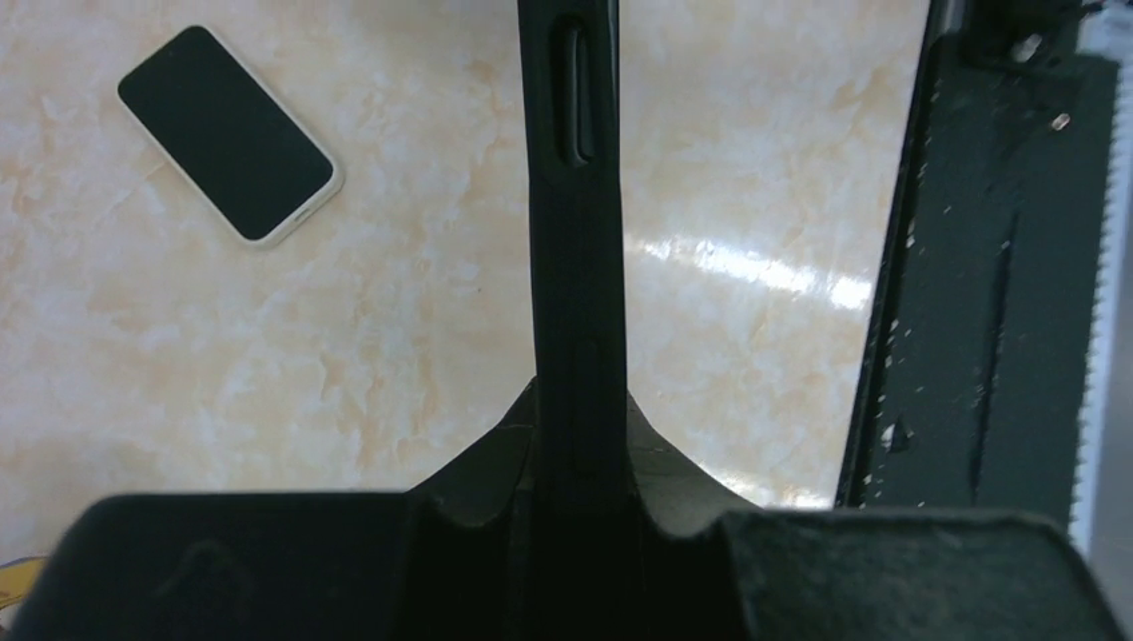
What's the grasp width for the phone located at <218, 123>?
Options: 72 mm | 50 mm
72 mm
